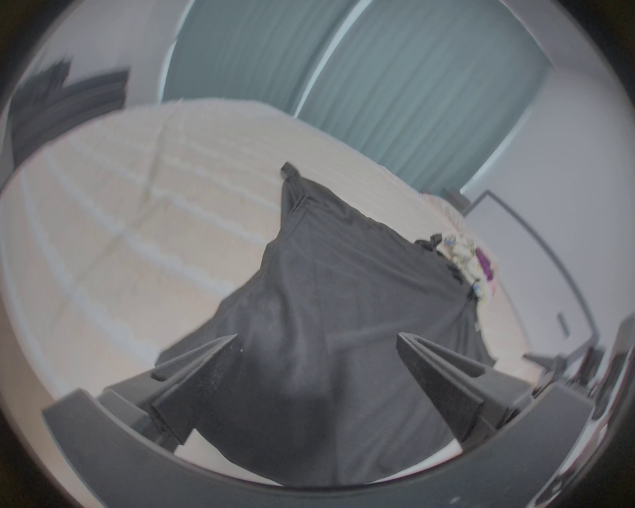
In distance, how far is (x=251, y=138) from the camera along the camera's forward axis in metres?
0.400

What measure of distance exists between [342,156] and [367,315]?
0.729 m

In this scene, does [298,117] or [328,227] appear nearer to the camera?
[328,227]

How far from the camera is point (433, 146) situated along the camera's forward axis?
3.957 ft

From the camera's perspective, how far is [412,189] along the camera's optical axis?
112.6 centimetres

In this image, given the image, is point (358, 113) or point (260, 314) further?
point (358, 113)

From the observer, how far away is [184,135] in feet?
0.901

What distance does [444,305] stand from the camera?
0.291 meters

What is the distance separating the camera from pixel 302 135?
66.5 cm

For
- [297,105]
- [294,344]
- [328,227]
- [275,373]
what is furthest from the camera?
[297,105]

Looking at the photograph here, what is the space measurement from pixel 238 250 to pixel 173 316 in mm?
92

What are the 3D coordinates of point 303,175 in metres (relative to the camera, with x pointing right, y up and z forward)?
(-0.029, 0.179, 0.374)

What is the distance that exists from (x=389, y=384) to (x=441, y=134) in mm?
1853

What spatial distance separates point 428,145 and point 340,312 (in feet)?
5.799

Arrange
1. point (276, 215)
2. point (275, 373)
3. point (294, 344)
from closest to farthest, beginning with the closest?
point (275, 373), point (294, 344), point (276, 215)

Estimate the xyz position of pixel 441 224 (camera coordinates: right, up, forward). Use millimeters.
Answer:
(703, 166, 828)

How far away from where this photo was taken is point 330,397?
115mm

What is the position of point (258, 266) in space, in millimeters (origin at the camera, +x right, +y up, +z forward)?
(-61, -13, 176)

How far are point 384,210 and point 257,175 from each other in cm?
36.0

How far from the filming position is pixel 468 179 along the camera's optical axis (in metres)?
1.349

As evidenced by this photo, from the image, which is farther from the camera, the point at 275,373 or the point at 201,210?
the point at 201,210

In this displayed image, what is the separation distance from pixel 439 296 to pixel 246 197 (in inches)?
15.84

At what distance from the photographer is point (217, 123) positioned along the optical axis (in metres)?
0.385
